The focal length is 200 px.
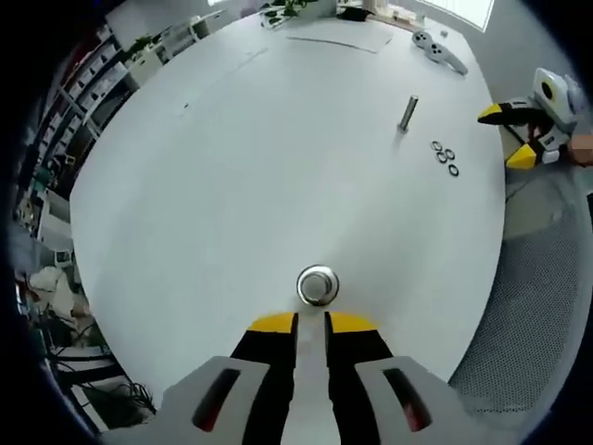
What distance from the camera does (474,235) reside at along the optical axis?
180 mm

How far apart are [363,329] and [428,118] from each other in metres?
0.313

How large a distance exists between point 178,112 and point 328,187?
366 millimetres

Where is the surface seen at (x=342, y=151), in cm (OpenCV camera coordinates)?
(4.2, -9.1, 22.5)

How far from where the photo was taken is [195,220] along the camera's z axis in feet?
0.722

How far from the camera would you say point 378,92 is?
0.832 ft

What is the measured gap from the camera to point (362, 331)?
8.4 centimetres

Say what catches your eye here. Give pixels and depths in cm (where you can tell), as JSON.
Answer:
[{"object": "controller", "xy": [440, 51]}, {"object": "washers", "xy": [445, 156], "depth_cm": 21.2}]

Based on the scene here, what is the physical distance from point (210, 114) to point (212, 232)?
221mm

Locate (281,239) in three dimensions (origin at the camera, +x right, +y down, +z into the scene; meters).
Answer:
(-0.028, 0.014, 0.203)

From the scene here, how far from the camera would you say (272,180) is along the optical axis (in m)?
0.223

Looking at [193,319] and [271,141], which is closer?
[193,319]

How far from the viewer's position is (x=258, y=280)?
19.4cm

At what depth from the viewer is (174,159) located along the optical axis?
0.255 m

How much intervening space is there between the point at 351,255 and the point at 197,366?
9.20 inches

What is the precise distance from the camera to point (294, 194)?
0.706ft

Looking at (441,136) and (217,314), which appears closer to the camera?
(217,314)

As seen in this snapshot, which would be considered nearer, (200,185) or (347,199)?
(347,199)
